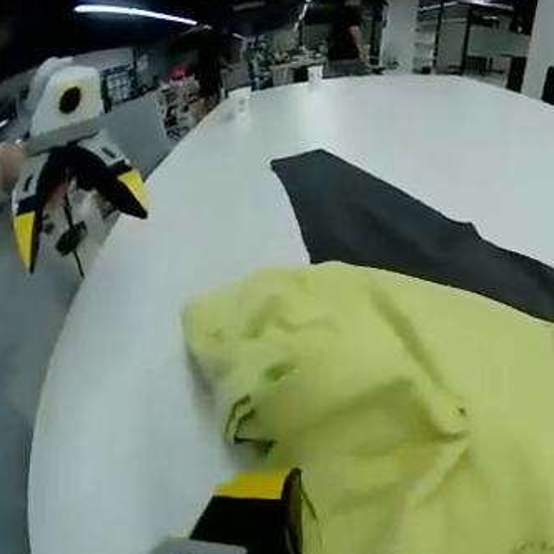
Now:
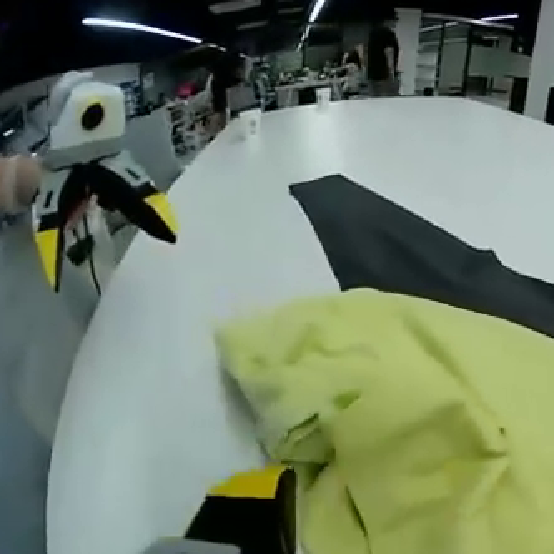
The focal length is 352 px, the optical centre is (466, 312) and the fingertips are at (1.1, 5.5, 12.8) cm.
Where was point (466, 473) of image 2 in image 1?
[419, 456]
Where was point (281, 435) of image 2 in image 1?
[229, 410]
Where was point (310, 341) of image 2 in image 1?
[272, 315]
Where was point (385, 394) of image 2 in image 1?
[330, 369]
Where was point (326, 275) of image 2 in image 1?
[299, 249]
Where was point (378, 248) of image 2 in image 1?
[354, 222]
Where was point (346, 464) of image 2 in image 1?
[292, 443]
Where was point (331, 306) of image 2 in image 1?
[298, 279]
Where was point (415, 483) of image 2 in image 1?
[362, 465]
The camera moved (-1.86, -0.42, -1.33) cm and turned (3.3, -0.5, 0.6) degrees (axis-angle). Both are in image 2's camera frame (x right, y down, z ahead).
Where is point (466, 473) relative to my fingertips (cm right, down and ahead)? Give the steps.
In image 1: (419, 456)
Lens distortion: significant, but it mostly cancels in the depth
With the camera's turn undone = (419, 456) rotated by (-3.3, 0.5, -0.6) degrees = (423, 481)
Parallax in x = 423 - 466 = -43 px
Pixels from centre = 423 - 466 = -43 px
Depth = (focal length * move right - pixels from centre * move ahead) / parallax = (352 * (-1.86) - (-43) * (-1.33)) / (-43) = (-654.72 - 57.19) / (-43) = -711.91 / (-43) = 16.6 cm
Right of the camera ≈ 0.0 cm
Down from the camera ≈ 8.2 cm
Offset = (right, down, depth) - fingertips = (0.0, 8.2, 16.6) - (1.1, 5.5, 12.8) = (-1.1, 2.7, 3.8) cm
Between the fingers? no
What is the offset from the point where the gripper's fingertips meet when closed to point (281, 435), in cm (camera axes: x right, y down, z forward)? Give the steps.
In image 1: (229, 410)
Lens distortion: too large to triangulate
Depth by eye ≈ 13.9 cm
Right of the camera ≈ -8.5 cm
Down from the camera ≈ 5.6 cm
Offset = (right, down, depth) - fingertips = (-8.5, 5.6, 13.9) - (1.1, 5.5, 12.8) = (-9.6, 0.1, 1.1) cm
Between the fingers? no
